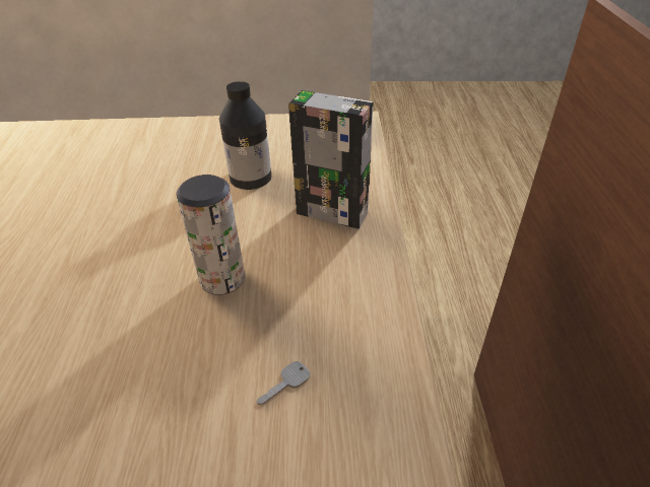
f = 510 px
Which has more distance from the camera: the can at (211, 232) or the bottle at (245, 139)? The bottle.
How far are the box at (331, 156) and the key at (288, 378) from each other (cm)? About 26 centimeters.
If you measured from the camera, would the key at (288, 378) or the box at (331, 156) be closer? The key.
